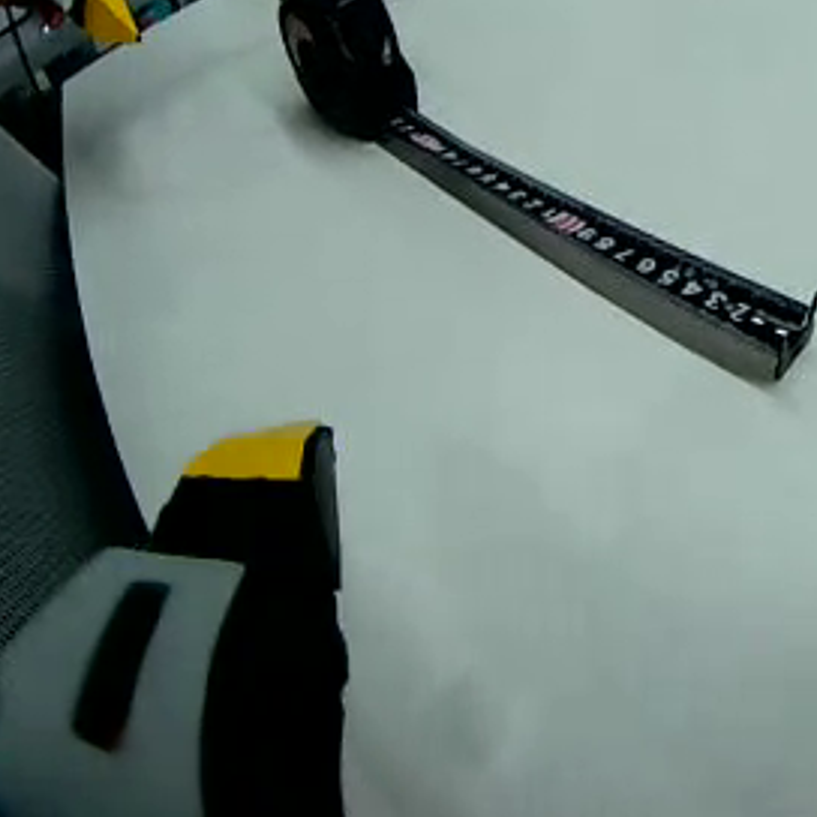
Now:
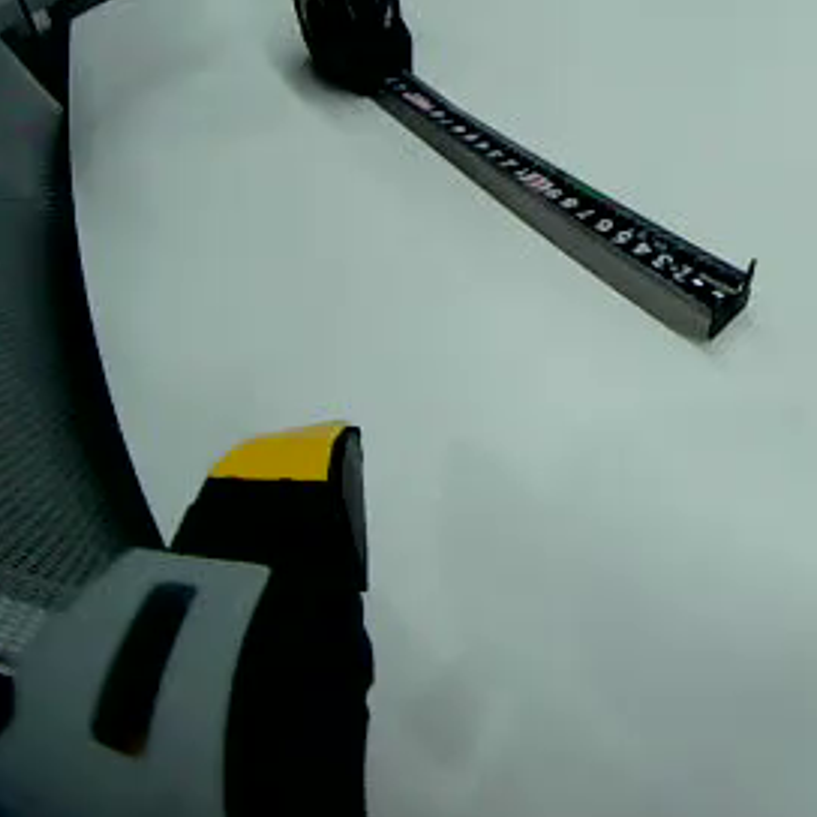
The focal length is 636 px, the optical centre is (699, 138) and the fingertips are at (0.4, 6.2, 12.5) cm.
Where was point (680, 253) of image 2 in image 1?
[734, 290]
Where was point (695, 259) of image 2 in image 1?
[751, 295]
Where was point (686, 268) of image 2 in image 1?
[742, 306]
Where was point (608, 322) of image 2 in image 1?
[657, 367]
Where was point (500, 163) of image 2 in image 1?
[523, 205]
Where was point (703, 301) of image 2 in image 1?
[767, 341]
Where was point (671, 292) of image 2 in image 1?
[730, 334]
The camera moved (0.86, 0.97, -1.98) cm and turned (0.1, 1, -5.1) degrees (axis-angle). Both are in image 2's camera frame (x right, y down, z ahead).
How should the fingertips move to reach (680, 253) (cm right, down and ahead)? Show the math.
Match in image 1: (734, 290)
Lens distortion: small
Corrected for the turn = (734, 290) rotated by (-0.1, -1, 5.1) degrees = (709, 293)
Disparity in y = 293 - 253 = 40 px
Pixels from centre = 293 - 138 = 155 px
Depth = (focal length · move down - pixels from centre · move ahead) / disparity = (636 · 0.97 - 155 · (-1.98)) / 40 = (616.92 - (-306.9)) / 40 = 923.82 / 40 = 23.1 cm
Right of the camera = (x - centre x) · depth / focal length = (680 - 699) · 23.1 / 636 = -0.7 cm
Down from the camera = (y - centre y) · depth / focal length = (253 - 138) · 23.1 / 636 = 4.2 cm
From the fingertips = (right, down, depth) - fingertips = (-0.7, 4.2, 23.1) - (0.4, 6.2, 12.5) = (-1.1, -2.0, 10.6) cm
Is that point where the fingertips would close? no
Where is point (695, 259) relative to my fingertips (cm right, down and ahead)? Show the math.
Match in image 1: (751, 295)
Lens distortion: small
Corrected for the turn = (751, 295) rotated by (-0.1, -1, 5.1) degrees = (726, 300)
Disparity in y = 300 - 259 = 41 px
Pixels from centre = 300 - 138 = 162 px
Depth = (focal length · move down - pixels from centre · move ahead) / disparity = (636 · 0.97 - 162 · (-1.98)) / 41 = (616.92 - (-320.76)) / 41 = 937.68 / 41 = 22.9 cm
Right of the camera = (x - centre x) · depth / focal length = (695 - 699) · 22.9 / 636 = -0.1 cm
Down from the camera = (y - centre y) · depth / focal length = (259 - 138) · 22.9 / 636 = 4.4 cm
From the fingertips = (right, down, depth) - fingertips = (-0.1, 4.4, 22.9) - (0.4, 6.2, 12.5) = (-0.5, -1.8, 10.4) cm
Is that point where the fingertips would close? no
